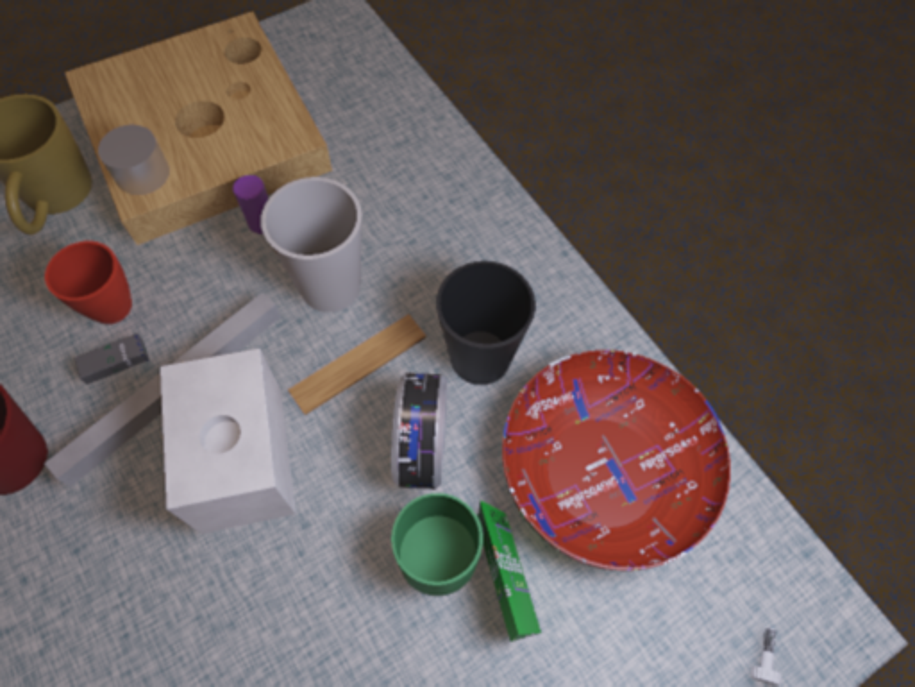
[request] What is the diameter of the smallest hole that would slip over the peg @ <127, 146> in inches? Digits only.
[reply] 1.9
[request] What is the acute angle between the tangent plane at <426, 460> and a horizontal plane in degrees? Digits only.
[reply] 49
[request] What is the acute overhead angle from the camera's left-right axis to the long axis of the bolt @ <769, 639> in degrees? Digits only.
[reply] 73
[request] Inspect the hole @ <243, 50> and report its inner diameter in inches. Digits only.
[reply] 1.4
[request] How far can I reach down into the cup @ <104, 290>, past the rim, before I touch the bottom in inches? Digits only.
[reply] 2.3
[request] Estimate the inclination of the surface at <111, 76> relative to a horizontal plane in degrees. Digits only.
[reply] 0
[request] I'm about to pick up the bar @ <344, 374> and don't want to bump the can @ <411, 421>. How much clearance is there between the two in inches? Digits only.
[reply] 1.8
